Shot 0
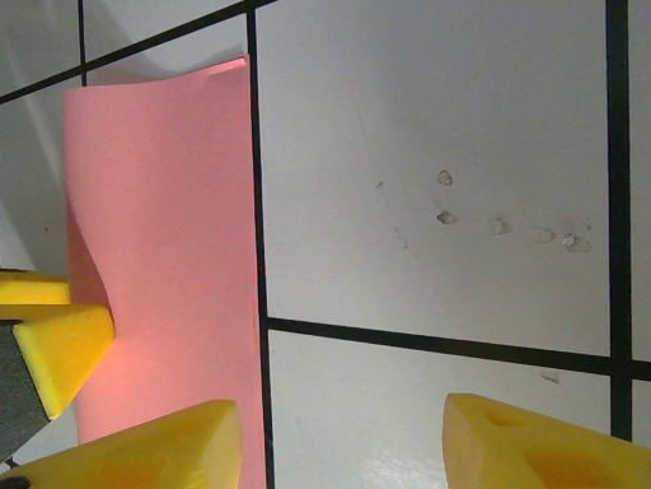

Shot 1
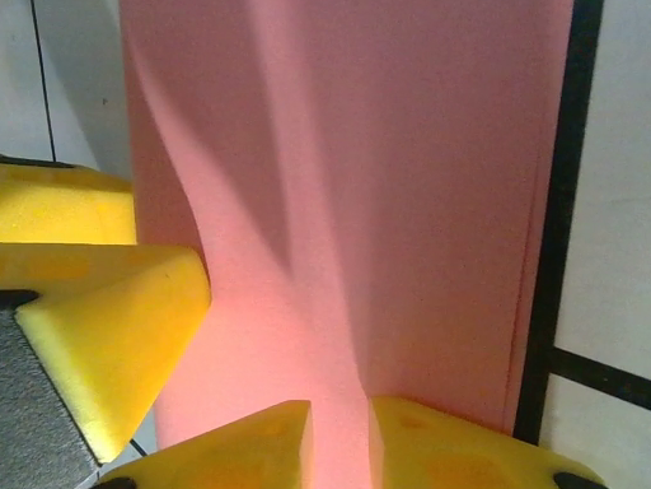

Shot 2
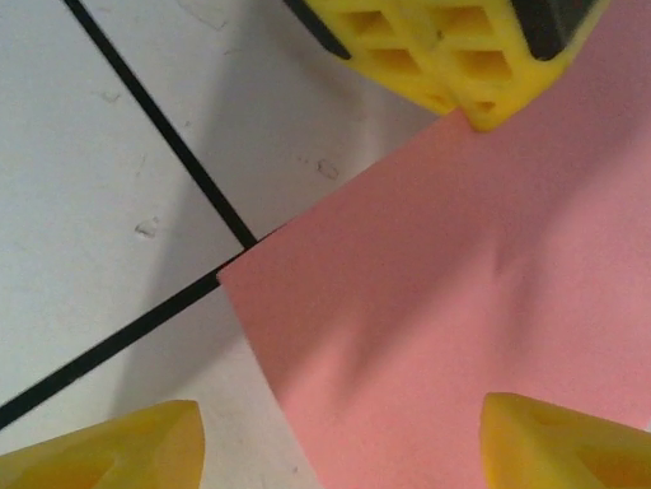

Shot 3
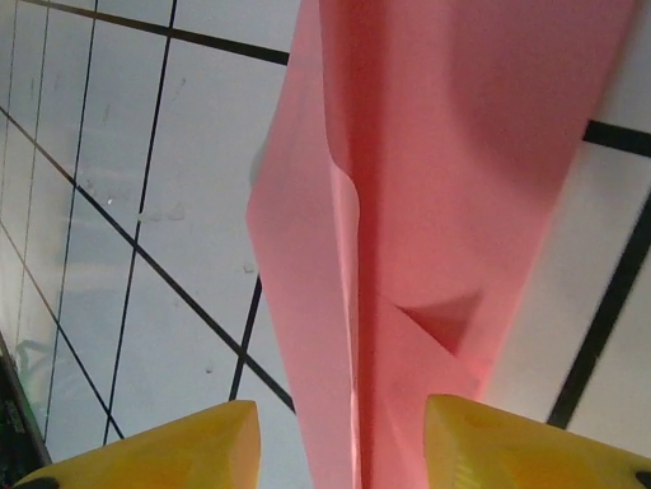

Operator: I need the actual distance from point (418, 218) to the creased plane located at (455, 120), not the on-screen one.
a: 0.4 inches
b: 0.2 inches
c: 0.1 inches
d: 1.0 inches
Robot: d
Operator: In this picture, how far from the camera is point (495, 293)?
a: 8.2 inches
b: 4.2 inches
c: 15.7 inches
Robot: b
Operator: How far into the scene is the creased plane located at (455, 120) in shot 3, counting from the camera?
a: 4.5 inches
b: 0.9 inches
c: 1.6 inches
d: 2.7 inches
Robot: a
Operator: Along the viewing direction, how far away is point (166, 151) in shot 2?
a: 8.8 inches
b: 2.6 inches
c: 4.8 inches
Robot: c
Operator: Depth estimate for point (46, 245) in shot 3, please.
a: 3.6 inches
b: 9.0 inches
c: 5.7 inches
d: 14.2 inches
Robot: d
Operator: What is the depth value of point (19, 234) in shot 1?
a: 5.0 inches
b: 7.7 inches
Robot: a
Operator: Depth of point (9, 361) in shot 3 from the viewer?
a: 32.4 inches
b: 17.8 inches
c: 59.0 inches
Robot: b
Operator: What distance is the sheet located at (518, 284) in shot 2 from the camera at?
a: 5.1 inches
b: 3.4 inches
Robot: a
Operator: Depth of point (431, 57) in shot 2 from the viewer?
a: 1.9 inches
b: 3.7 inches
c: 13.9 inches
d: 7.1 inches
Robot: b
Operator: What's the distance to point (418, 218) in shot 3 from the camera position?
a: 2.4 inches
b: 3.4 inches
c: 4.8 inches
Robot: c
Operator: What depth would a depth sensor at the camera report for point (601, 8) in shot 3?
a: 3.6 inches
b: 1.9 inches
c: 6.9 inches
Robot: a
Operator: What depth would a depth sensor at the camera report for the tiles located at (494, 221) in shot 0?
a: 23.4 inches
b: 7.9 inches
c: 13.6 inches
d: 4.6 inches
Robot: d
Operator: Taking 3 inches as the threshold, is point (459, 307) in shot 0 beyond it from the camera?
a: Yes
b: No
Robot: a
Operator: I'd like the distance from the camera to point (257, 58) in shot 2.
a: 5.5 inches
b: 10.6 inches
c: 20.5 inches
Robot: a
